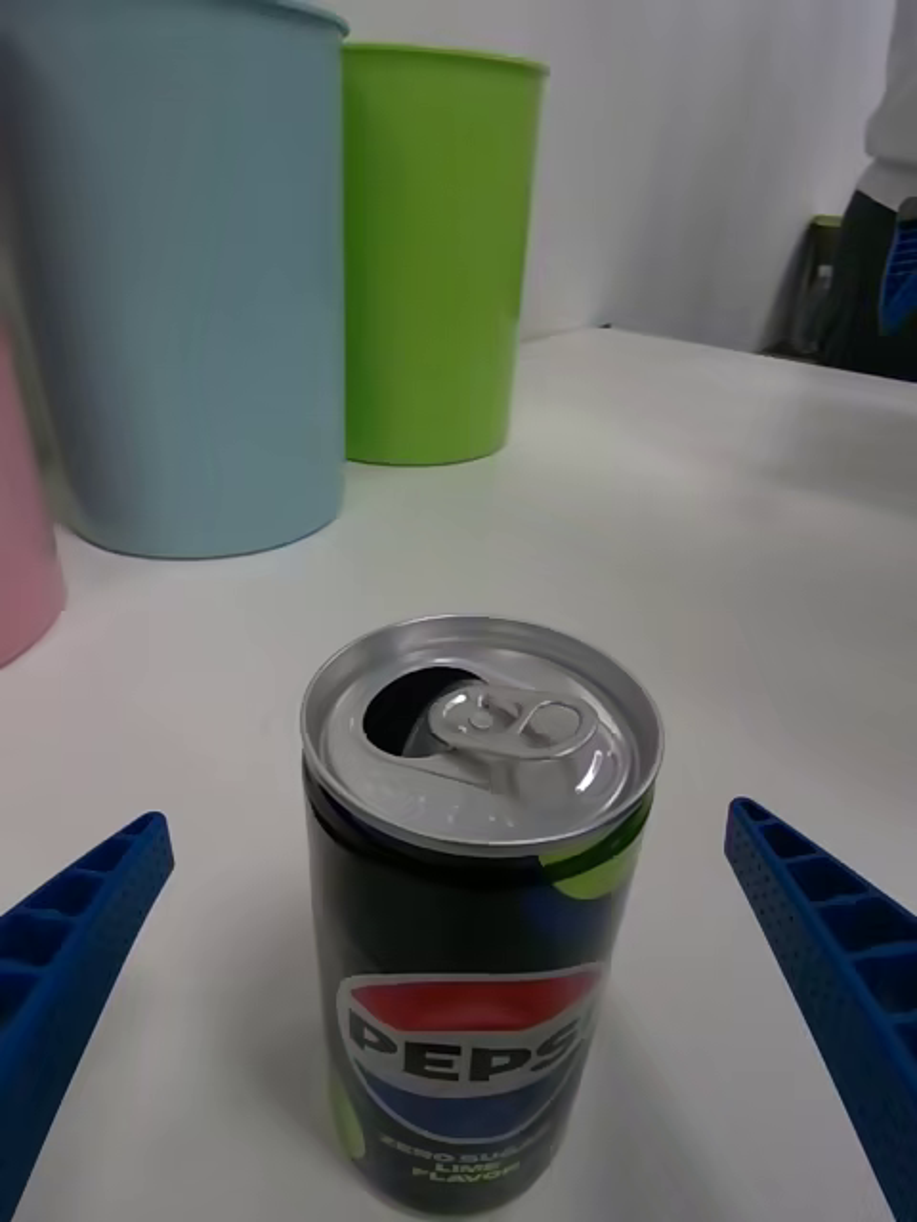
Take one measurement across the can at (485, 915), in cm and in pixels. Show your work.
Actual span ≈ 4.6 cm
Edges: (314, 915), (621, 915)
Span in the image = 621 - 314 = 307 px
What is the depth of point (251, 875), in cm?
20.5
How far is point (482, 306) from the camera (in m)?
0.452
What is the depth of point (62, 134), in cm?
26.9
